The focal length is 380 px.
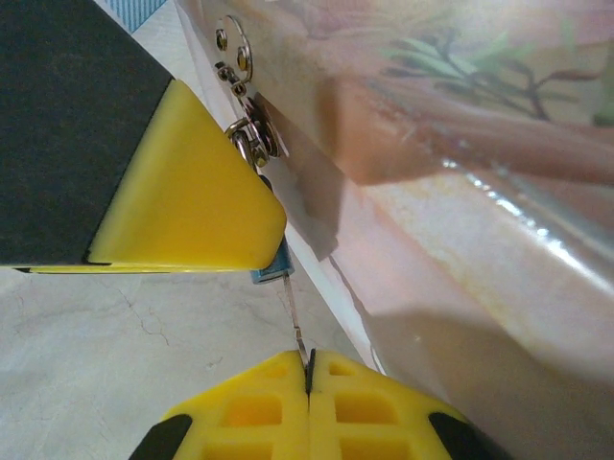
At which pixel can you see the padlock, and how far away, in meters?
(272, 274), 0.093 meters

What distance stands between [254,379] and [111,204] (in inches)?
1.71

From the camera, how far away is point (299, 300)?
204 millimetres

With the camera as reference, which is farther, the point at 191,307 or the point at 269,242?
the point at 191,307

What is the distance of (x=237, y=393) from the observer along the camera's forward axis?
0.072 meters

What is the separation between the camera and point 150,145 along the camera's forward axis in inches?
2.52

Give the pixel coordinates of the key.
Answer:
[295,321]

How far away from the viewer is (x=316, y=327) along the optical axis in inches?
7.54

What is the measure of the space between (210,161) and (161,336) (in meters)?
0.192

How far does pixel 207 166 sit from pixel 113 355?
220 millimetres

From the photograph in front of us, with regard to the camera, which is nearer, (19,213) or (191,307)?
(19,213)

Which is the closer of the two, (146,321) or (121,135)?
(121,135)

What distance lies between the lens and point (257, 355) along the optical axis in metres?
0.198

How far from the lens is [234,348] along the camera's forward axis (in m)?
0.206

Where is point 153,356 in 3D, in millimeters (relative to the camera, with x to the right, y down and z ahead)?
(-91, 76, 227)

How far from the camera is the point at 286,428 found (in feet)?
0.198

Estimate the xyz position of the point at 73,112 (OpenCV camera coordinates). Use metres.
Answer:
(-0.037, -0.019, 0.061)

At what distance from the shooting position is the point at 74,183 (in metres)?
0.060
